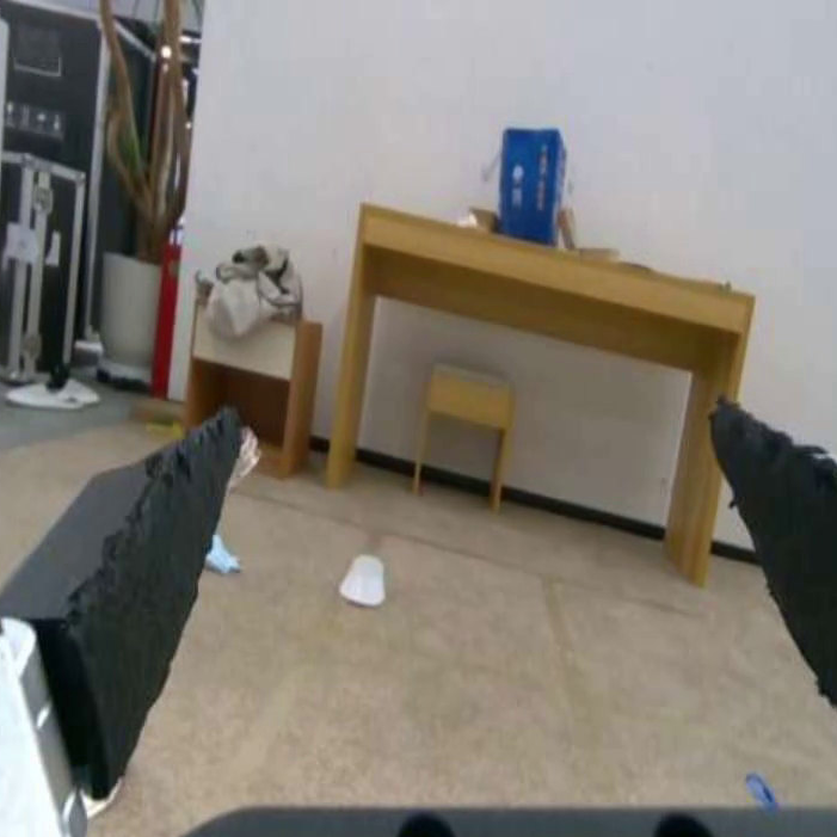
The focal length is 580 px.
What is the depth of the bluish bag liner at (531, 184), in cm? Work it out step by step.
Physical size ≈ 21.7 cm
Opposite edges: (501, 183), (563, 187)
Size in the image = √((563 − 501)² + (187 − 183)²) = 62 px
Depth = focal length × physical size / size in the image = 580 × 21.7 / 62 = 203.0 cm
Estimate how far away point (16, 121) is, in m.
2.908
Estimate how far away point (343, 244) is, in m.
2.501
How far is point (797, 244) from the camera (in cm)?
231.0
